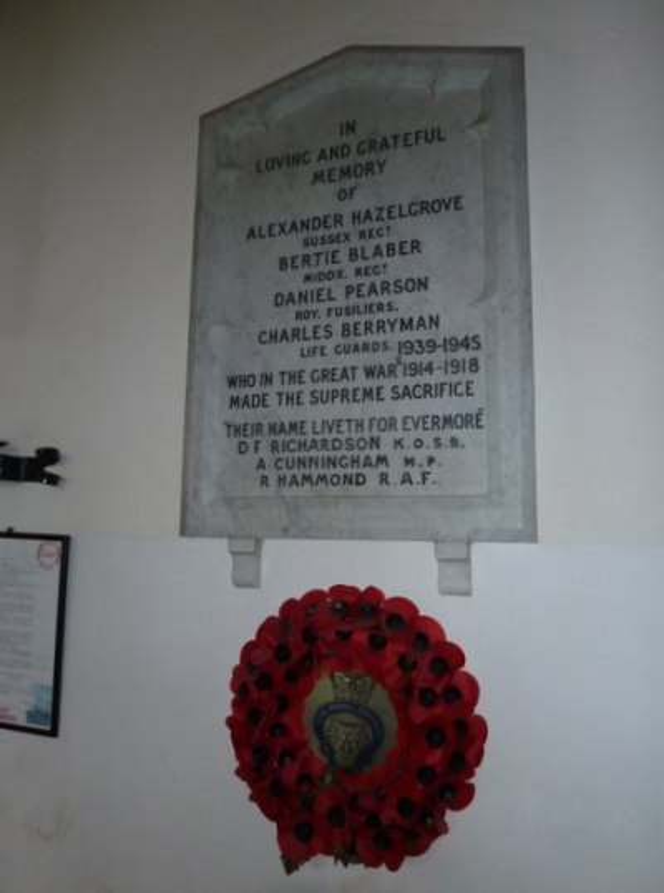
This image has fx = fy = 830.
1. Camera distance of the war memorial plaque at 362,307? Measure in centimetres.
Around 139 cm
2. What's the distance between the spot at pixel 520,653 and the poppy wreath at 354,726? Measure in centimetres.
Around 28 cm
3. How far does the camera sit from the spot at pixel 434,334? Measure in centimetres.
Around 134 cm
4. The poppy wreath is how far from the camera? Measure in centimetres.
Around 128 cm
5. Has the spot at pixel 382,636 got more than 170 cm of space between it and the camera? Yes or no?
No
